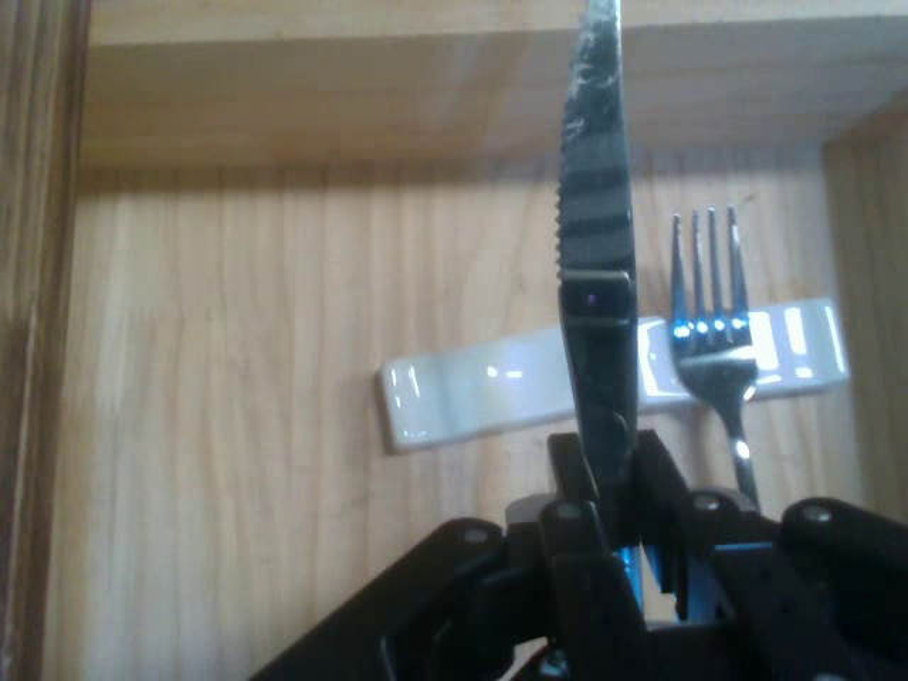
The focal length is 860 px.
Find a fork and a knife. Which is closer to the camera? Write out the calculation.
Fork: pixel (714, 355), depth ≈ 29.9 cm
Knife: pixel (598, 294), depth ≈ 16.1 cm
Comparison: 16.1 < 29.9
Answer: knife
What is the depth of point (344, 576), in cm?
30.7
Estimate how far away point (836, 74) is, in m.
0.29
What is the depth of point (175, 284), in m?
0.33
